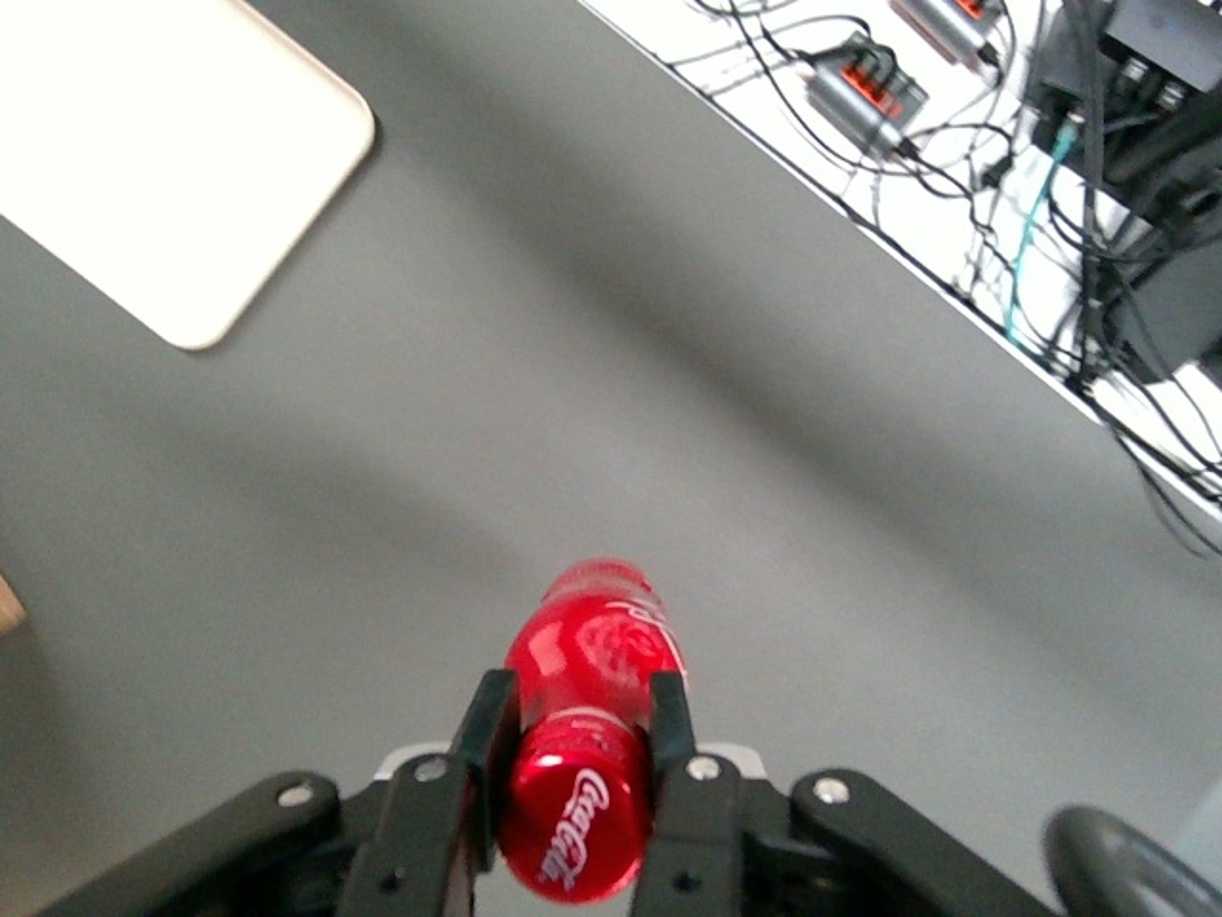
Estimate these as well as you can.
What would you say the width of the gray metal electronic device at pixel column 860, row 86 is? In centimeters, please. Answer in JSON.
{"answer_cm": 9.7}

